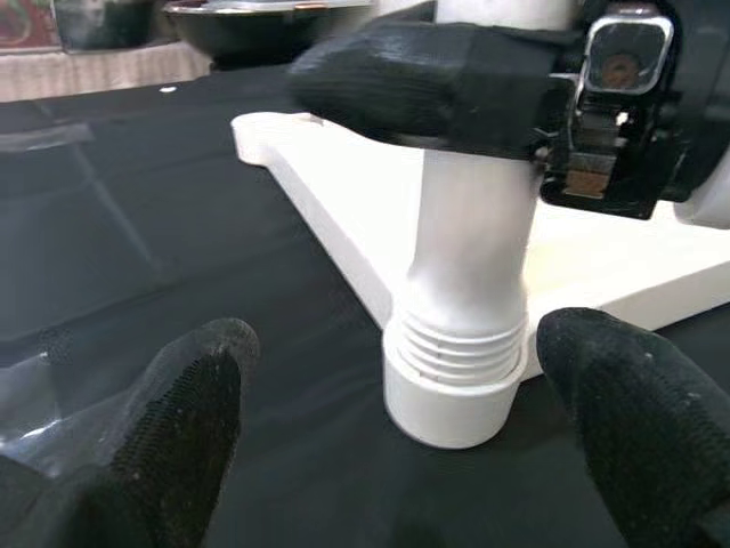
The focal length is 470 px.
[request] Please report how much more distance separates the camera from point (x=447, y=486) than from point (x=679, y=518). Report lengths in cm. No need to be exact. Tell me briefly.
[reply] My estimate is 11 cm.
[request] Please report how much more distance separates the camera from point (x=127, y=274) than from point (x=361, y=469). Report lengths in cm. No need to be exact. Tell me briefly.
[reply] My estimate is 10 cm.
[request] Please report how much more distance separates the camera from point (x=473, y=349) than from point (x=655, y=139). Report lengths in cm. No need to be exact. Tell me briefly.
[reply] My estimate is 7 cm.
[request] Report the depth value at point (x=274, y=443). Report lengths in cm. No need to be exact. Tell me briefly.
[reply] Somewhere near 19 cm.
